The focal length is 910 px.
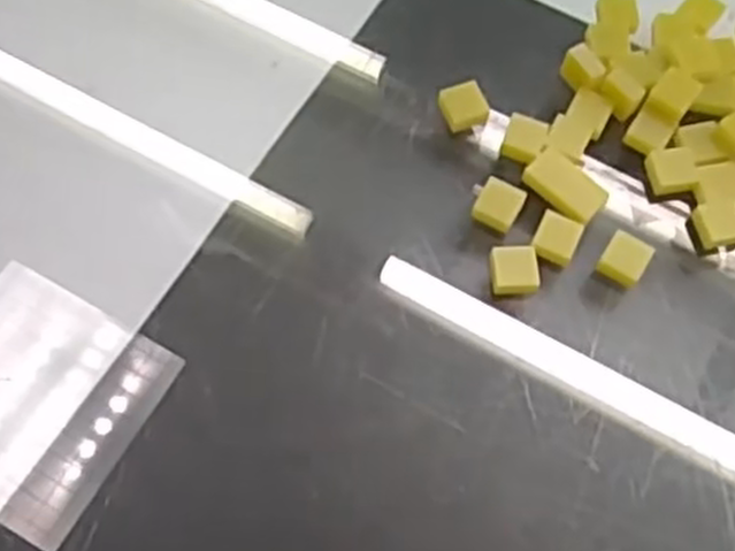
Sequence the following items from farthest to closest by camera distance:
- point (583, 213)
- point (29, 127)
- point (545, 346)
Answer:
point (29, 127)
point (545, 346)
point (583, 213)

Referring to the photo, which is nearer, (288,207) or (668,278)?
(288,207)

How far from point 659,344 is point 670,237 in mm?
120

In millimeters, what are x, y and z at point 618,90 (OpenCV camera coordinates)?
(65, -48, 235)

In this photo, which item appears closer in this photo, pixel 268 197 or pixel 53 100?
pixel 268 197

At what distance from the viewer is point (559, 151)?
0.232m

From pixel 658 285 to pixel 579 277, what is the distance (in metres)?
0.087

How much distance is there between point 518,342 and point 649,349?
211 mm

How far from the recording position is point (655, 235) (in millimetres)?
1035

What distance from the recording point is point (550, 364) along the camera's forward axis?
902 mm

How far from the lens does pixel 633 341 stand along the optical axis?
40.71 inches

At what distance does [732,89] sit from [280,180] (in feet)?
2.616

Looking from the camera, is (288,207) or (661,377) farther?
(661,377)

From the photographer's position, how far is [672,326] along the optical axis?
1019 mm

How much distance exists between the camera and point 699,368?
100.7 cm

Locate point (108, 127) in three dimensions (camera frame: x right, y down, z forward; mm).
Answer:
(-287, -165, 1006)

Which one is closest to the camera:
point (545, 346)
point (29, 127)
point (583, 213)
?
point (583, 213)

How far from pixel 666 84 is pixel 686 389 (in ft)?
2.766

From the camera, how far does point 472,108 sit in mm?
238

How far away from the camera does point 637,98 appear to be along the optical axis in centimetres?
23.5

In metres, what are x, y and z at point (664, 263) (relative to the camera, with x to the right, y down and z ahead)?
(0.333, -0.013, 1.028)

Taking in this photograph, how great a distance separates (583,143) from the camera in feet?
0.775

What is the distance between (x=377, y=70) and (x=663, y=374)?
468 millimetres
